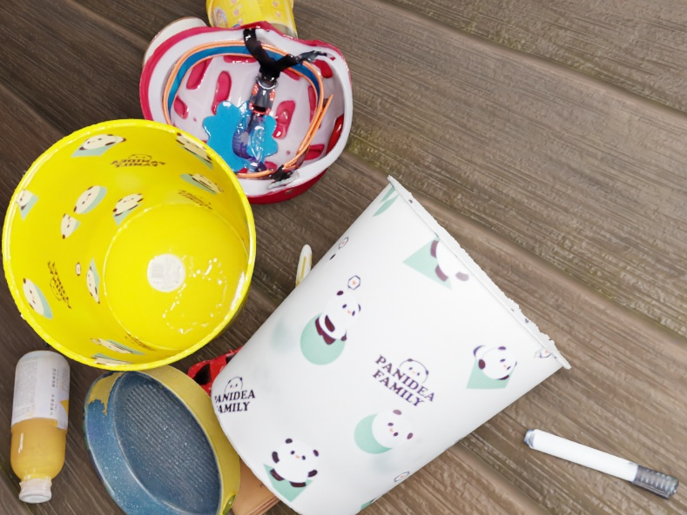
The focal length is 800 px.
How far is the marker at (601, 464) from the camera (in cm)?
69.4
